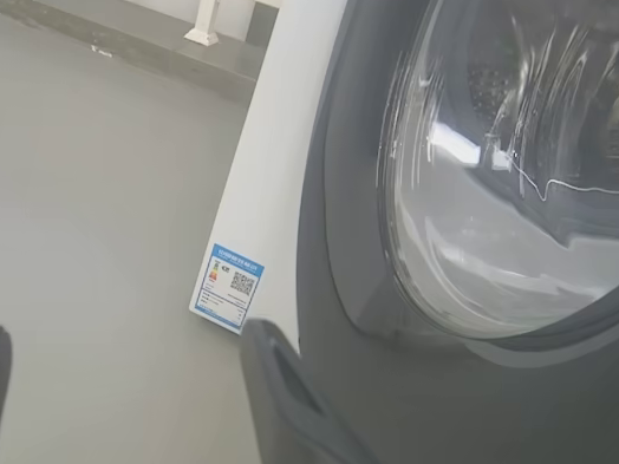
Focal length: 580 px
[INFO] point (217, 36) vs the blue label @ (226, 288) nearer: The blue label @ (226, 288).
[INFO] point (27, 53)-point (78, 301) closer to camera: Point (78, 301).
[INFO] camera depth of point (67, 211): 83.4 centimetres.
